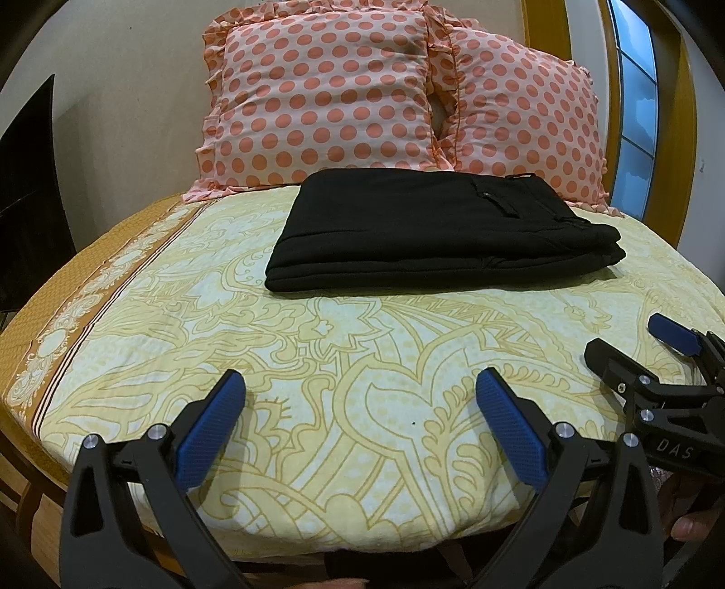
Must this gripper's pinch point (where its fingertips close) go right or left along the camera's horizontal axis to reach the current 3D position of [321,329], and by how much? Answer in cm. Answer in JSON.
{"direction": "left", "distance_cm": 2.2}

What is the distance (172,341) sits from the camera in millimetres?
137

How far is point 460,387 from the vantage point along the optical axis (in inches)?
4.58

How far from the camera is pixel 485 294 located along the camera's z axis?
0.173m

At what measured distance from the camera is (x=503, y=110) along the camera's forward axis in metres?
0.385

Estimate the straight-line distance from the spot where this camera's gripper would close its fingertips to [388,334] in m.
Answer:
0.026

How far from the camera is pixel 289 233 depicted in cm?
20.4

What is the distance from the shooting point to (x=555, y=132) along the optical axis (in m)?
0.377

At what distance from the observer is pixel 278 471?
0.084 m

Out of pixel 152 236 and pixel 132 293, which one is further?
pixel 152 236

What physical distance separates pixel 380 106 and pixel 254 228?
0.321 meters

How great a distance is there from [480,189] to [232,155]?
1.351 feet

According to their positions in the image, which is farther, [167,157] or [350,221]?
[167,157]

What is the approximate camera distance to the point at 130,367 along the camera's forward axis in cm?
11.6

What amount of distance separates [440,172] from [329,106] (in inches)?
9.09

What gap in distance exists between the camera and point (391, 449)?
0.307 ft

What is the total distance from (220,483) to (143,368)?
0.086 m

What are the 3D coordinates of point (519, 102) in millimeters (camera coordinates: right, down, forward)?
(299, -368, 367)

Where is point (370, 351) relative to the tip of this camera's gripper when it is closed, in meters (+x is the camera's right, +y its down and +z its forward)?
(0.004, -0.007, 0.006)

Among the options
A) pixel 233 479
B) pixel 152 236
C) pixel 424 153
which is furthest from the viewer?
pixel 424 153

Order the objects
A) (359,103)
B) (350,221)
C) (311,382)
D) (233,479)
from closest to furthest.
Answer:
(233,479) < (311,382) < (350,221) < (359,103)

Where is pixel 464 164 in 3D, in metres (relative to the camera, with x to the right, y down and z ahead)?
(0.197, -0.253, 0.465)

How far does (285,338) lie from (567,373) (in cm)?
15.5

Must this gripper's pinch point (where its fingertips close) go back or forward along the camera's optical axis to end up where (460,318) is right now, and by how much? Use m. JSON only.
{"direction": "forward", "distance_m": 0.025}

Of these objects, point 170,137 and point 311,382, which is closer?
point 311,382

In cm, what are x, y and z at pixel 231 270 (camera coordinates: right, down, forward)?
(-10.3, -2.0, 20.3)
